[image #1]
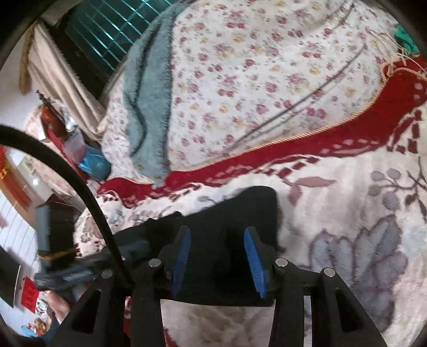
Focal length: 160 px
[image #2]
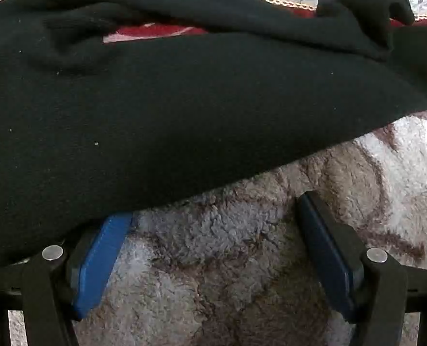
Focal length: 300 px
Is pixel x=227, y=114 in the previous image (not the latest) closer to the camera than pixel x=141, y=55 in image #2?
Nope.
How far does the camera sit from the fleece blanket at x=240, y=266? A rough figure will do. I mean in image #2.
10 centimeters.
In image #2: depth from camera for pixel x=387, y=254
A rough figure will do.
8 centimeters.
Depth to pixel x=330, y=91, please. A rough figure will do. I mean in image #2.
15 centimeters.
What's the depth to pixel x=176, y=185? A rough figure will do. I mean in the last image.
12 centimeters.
